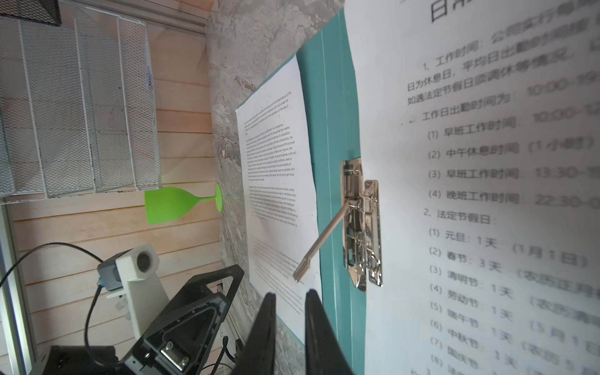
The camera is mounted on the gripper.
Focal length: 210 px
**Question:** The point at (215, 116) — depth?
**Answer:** Approximately 52.4 cm.

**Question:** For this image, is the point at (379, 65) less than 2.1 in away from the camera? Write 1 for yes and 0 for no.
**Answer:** 0

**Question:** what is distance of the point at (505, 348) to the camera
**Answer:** I'd estimate 9.3 cm.

